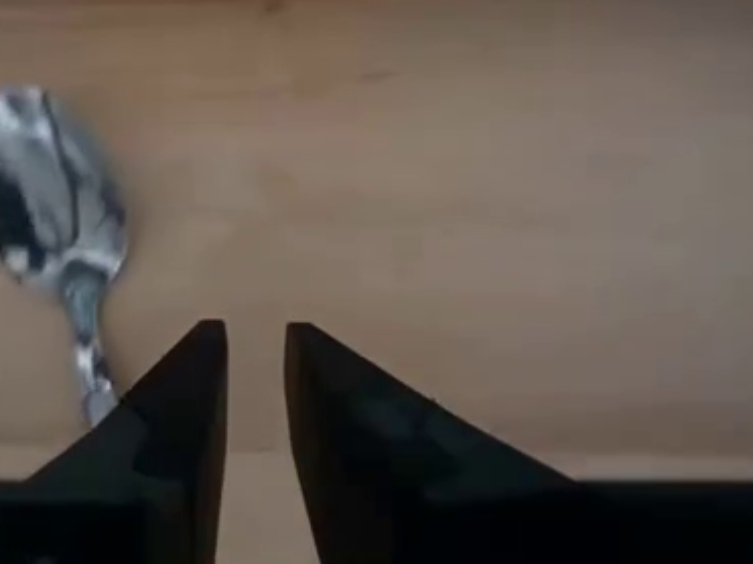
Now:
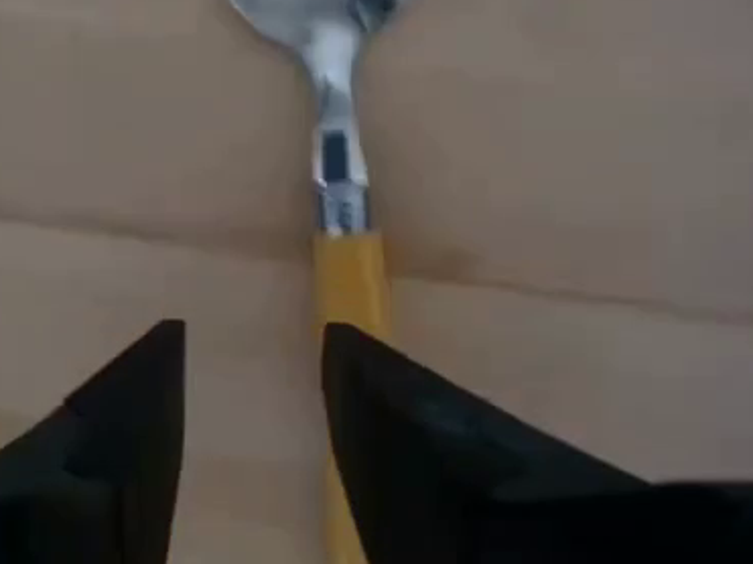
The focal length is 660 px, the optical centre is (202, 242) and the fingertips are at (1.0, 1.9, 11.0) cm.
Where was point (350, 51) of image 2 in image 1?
[96, 294]
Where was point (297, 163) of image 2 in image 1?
[66, 378]
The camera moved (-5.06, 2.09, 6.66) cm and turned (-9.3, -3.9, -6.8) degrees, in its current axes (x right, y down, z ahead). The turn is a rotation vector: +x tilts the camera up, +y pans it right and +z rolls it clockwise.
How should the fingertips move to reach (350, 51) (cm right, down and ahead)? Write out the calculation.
In image 1: (96, 294)
Lens distortion: small
Corrected for the turn = (96, 294) rotated by (9.3, 3.9, 6.8) degrees = (142, 177)
Disparity in x = 142 - 350 = -208 px
Pixels from centre = 142 - 202 = -60 px
Depth = (focal length × move right - pixels from centre × move ahead) / disparity = (660 × (-5.06) - (-60) × 6.66) / (-208) = (-3339.6 - (-399.6)) / (-208) = -2940 / (-208) = 14.1 cm
Right of the camera = (x - centre x) × depth / focal length = (350 - 202) × 14.1 / 660 = 3.2 cm
Down from the camera = (y - centre y) × depth / focal length = (51 - 242) × 14.1 / 660 = -4.1 cm
Offset = (right, down, depth) - fingertips = (3.2, -4.1, 14.1) - (1.0, 1.9, 11.0) = (2.2, -6.0, 3.1) cm
Is that point where the fingertips would close? no
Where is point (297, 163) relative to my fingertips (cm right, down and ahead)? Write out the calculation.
In image 1: (66, 378)
Lens distortion: small
Corrected for the turn = (66, 378) rotated by (9.3, 3.9, 6.8) degrees = (106, 254)
Disparity in x = 106 - 297 = -191 px
Pixels from centre = 106 - 202 = -96 px
Depth = (focal length × move right - pixels from centre × move ahead) / disparity = (660 × (-5.06) - (-96) × 6.66) / (-191) = (-3339.6 - (-639.36)) / (-191) = -2700.24 / (-191) = 14.1 cm
Right of the camera = (x - centre x) × depth / focal length = (297 - 202) × 14.1 / 660 = 2.0 cm
Down from the camera = (y - centre y) × depth / focal length = (163 - 242) × 14.1 / 660 = -1.7 cm
Offset = (right, down, depth) - fingertips = (2.0, -1.7, 14.1) - (1.0, 1.9, 11.0) = (1.0, -3.6, 3.1) cm
Is that point where the fingertips would close? no
